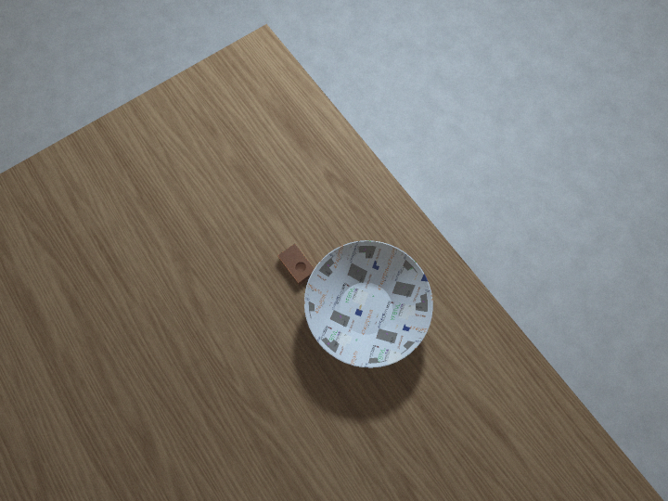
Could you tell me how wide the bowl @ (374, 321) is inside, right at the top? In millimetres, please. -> 215 millimetres
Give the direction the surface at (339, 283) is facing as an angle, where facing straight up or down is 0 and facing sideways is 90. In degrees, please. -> 44 deg
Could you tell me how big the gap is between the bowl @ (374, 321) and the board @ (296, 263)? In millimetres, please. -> 38 millimetres
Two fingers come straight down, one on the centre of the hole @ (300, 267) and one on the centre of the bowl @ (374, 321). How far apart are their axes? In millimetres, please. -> 141 millimetres
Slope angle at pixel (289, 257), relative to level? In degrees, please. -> 0 deg
